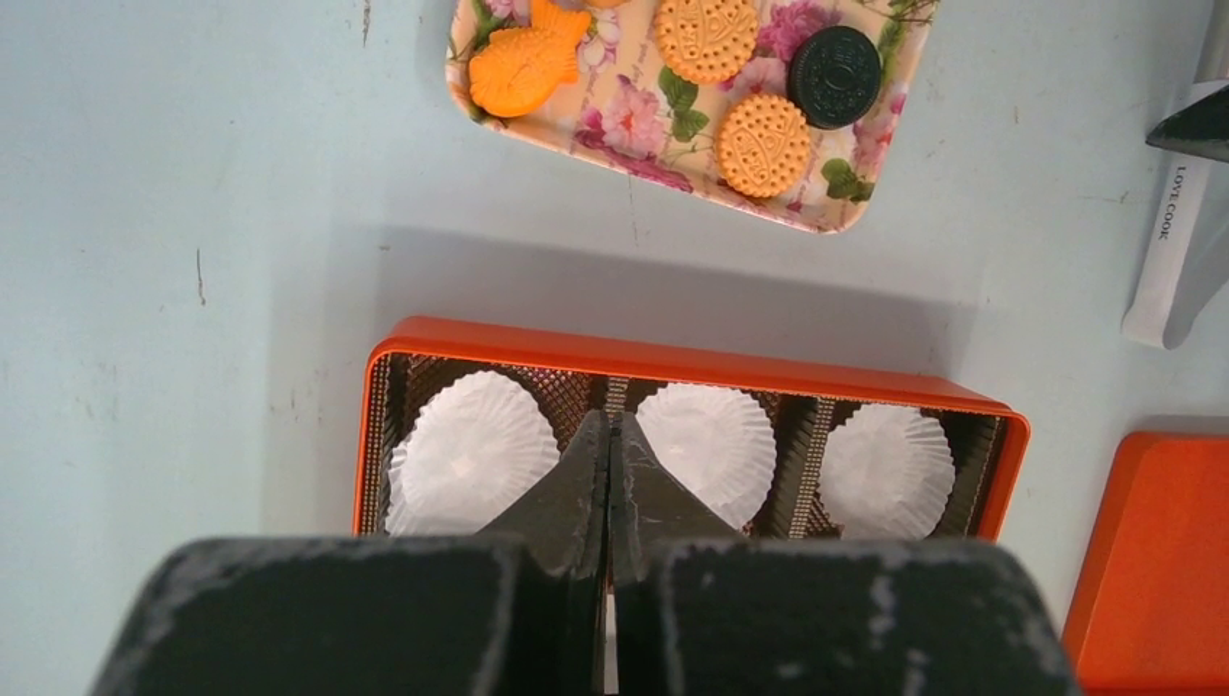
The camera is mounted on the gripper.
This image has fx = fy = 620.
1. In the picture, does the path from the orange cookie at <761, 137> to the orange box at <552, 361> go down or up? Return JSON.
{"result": "down"}
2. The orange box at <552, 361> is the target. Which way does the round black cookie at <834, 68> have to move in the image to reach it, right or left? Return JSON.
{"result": "left"}
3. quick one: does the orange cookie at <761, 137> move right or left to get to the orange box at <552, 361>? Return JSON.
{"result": "left"}
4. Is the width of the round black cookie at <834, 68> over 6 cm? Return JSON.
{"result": false}
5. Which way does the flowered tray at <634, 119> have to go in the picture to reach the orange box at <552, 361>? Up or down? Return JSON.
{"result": "down"}
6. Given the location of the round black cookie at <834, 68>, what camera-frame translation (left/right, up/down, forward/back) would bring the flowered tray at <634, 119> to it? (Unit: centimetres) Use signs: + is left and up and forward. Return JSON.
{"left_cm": -9.5, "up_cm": 2.4, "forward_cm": -0.3}
